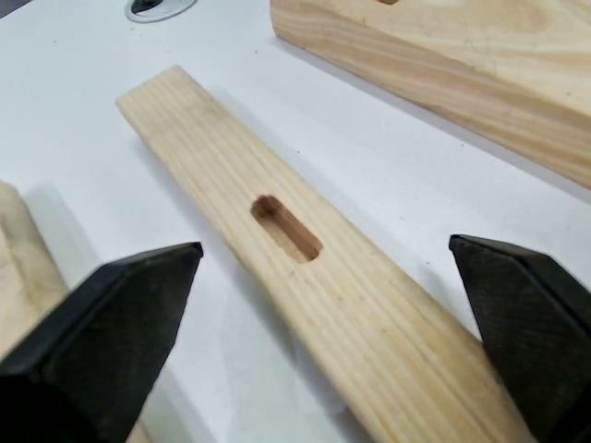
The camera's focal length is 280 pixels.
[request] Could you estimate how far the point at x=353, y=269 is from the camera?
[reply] Around 9.2 cm.
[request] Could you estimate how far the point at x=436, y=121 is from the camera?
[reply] Around 14.8 cm.
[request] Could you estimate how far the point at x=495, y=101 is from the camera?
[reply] Around 12.8 cm.
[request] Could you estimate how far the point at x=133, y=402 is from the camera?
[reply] Around 6.5 cm.
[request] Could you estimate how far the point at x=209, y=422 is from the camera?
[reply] Around 9.8 cm.
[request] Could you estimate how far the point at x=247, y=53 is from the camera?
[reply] Around 19.6 cm.
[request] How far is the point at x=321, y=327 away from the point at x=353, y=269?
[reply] Around 2.1 cm.
